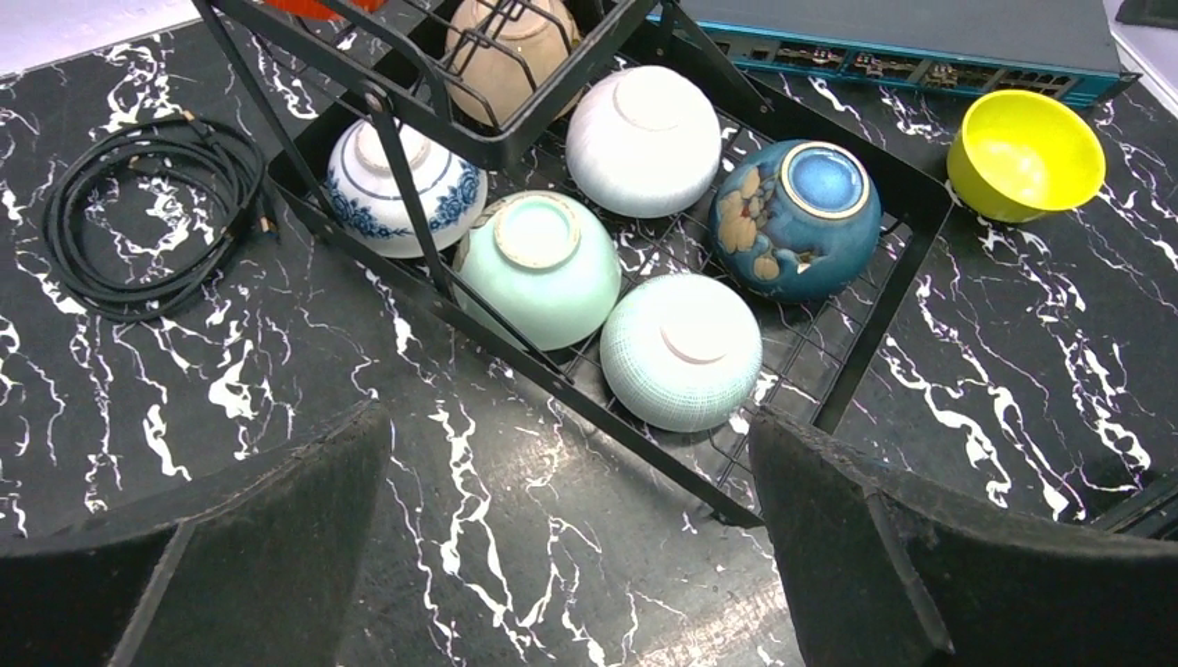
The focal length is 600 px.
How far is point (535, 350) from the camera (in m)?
0.37
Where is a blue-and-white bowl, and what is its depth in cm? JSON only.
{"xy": [452, 181], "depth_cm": 41.4}
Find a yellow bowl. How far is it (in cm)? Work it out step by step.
Location: (1024, 152)
Opposite edges: (949, 174), (1093, 133)
Span in pixels = √((1093 − 949)² + (174 − 133)²) = 150 px
Physical span ≈ 11.6 cm
Depth = focal length × physical span ÷ span in pixels = 600 × 11.6 ÷ 150 = 46.4 cm
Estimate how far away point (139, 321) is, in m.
0.43
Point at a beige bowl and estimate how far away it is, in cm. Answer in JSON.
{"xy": [529, 35], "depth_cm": 43.5}
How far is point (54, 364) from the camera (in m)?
0.42
